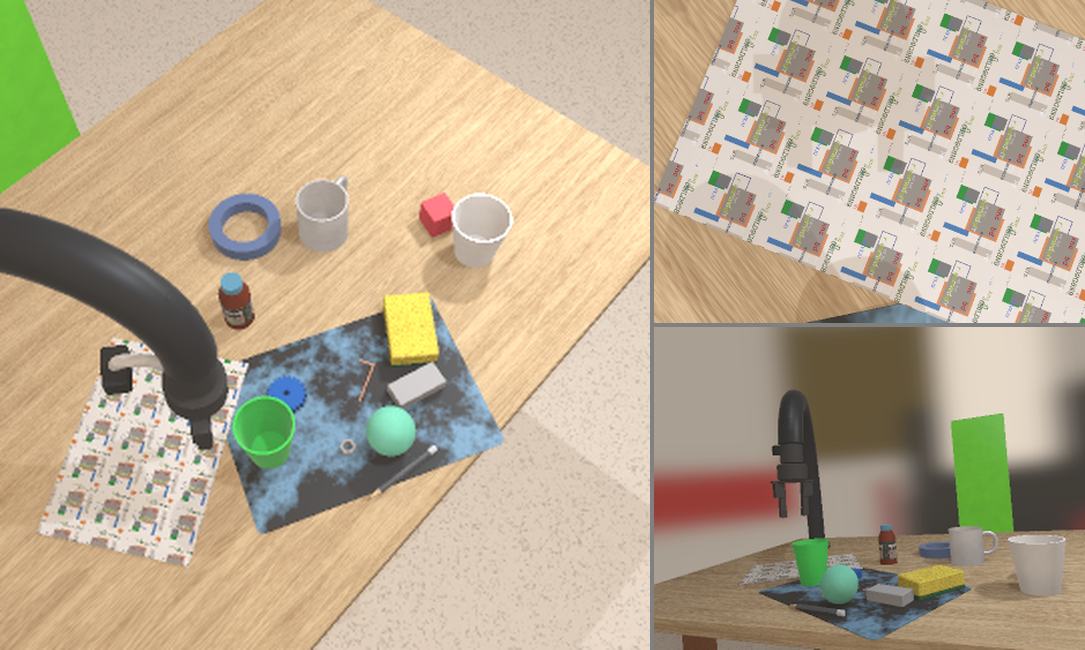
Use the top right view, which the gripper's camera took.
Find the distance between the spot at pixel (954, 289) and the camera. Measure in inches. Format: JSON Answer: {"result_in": 11.7}
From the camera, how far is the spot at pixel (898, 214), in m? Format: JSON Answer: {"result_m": 0.299}
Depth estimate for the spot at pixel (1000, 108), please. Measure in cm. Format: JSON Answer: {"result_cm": 30.5}
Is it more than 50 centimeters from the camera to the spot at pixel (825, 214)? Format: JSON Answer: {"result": false}
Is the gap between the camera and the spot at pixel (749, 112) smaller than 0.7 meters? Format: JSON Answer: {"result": true}
